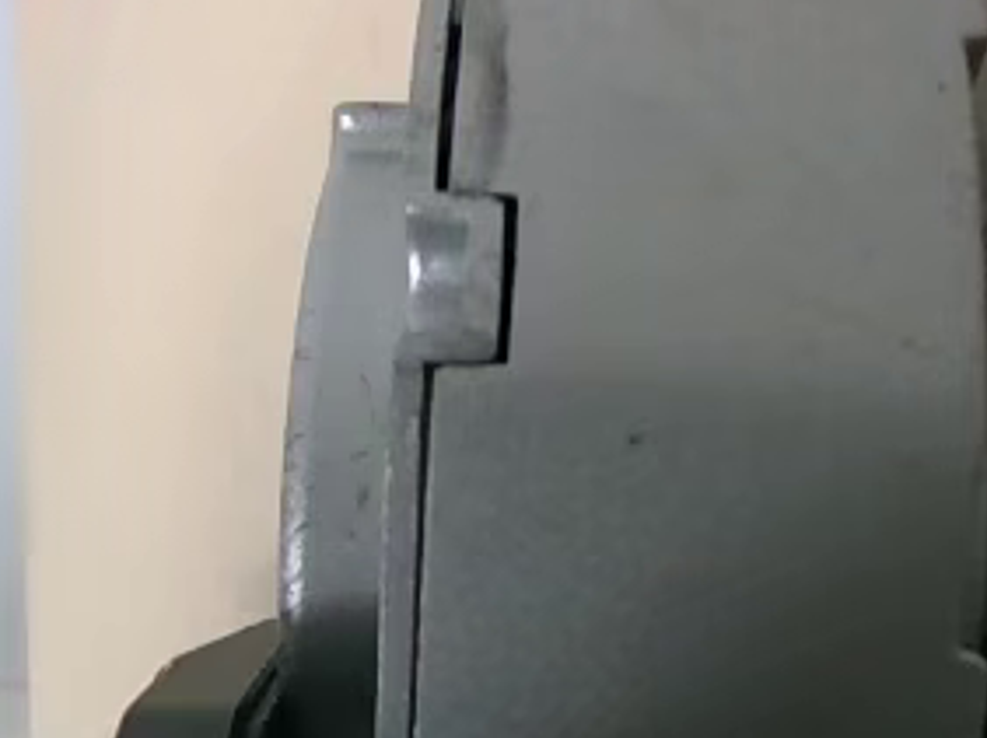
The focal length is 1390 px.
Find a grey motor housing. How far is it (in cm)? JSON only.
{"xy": [638, 449], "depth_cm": 6.6}
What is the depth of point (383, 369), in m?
0.082
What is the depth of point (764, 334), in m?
0.066
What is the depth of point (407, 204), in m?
0.068
